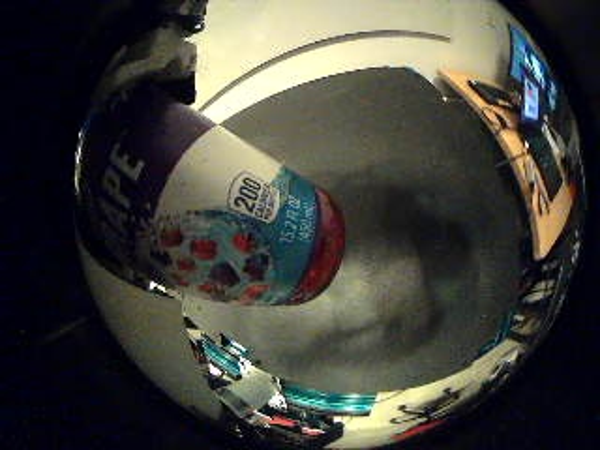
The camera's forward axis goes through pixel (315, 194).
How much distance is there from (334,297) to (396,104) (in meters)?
0.433

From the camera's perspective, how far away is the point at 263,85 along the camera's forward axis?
1.775ft

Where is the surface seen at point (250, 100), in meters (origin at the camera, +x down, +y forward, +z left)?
(-0.470, 0.601, 0.378)

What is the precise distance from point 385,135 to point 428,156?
0.096 m

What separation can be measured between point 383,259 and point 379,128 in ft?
0.845

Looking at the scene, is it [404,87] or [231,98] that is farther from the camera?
[231,98]

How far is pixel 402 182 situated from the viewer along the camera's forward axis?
22.0cm

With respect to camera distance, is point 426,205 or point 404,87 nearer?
point 426,205

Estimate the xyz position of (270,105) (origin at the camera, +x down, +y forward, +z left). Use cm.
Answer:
(-35.1, 50.6, 21.7)

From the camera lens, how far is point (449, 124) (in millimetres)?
239

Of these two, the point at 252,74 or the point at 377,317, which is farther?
the point at 252,74

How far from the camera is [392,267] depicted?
17.3cm

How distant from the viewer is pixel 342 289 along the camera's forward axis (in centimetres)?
17.9

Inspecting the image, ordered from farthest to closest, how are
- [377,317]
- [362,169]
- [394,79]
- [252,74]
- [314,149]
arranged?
[252,74]
[394,79]
[314,149]
[362,169]
[377,317]

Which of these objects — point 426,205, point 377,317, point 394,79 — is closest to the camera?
point 377,317

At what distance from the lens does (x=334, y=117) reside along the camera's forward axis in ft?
1.140

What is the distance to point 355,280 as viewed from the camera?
180 mm

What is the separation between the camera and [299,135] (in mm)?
351

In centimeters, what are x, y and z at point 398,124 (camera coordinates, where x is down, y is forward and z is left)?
(-14.9, 27.7, -16.1)

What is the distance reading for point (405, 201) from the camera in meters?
0.206

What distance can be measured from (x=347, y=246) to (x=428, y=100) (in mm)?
418

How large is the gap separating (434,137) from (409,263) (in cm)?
24.4

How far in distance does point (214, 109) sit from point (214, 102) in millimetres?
50
